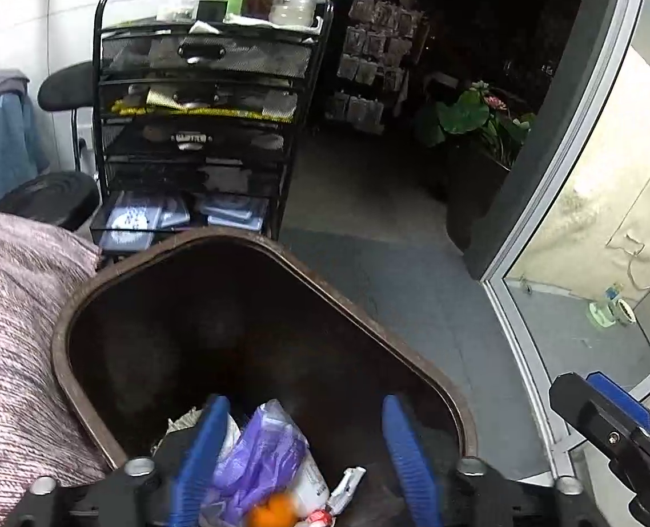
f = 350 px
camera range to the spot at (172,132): 51 cm
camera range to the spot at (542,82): 231 cm
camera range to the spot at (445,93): 262 cm
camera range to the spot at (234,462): 32 cm
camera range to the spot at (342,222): 161 cm
